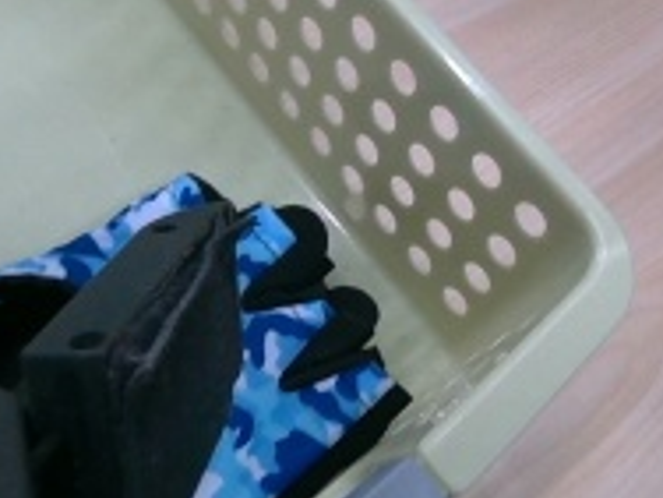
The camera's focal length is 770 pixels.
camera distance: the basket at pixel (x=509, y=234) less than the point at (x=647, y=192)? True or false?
true

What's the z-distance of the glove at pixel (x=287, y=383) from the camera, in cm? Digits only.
17.4

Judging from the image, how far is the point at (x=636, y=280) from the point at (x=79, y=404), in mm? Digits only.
222

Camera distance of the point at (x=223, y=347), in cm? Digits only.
9.5

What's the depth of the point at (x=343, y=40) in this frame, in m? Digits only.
0.191

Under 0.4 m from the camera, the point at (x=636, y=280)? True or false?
true

